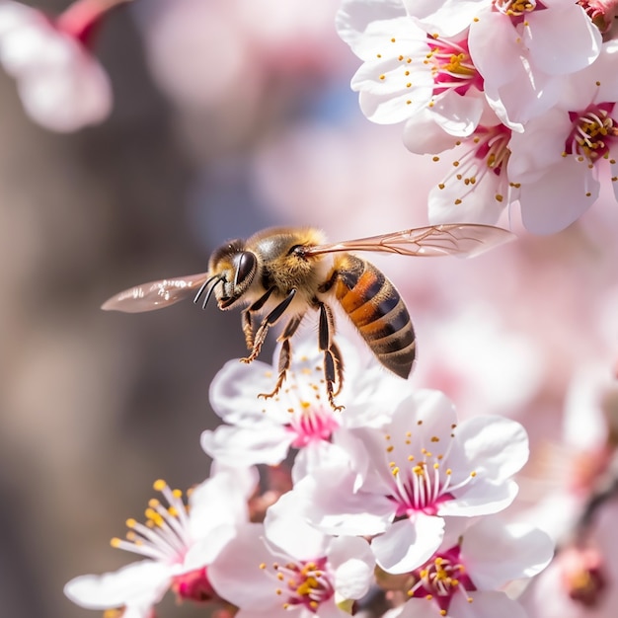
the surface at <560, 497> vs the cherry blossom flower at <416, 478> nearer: The cherry blossom flower at <416, 478>.
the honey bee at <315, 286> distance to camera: 7.0 cm.
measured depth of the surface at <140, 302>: 7.0 cm.
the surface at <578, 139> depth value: 6.0 cm.
